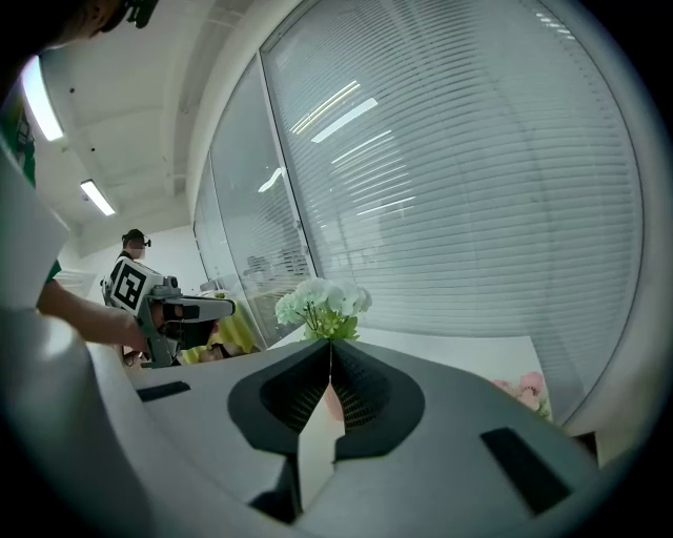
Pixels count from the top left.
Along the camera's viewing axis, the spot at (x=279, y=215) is 72 cm out.
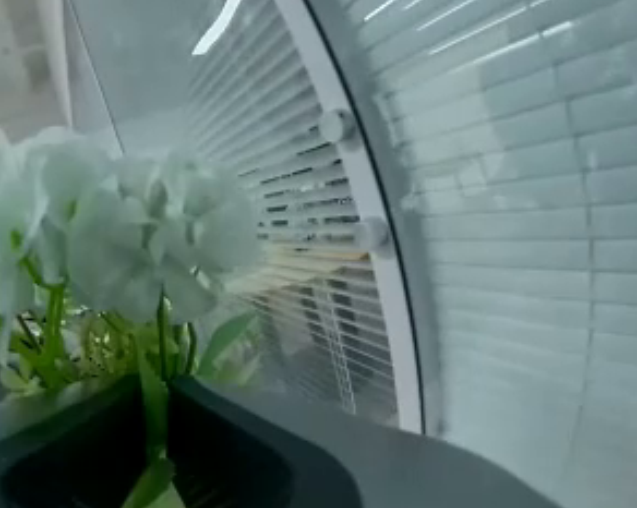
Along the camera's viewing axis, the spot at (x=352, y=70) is 30 cm out.
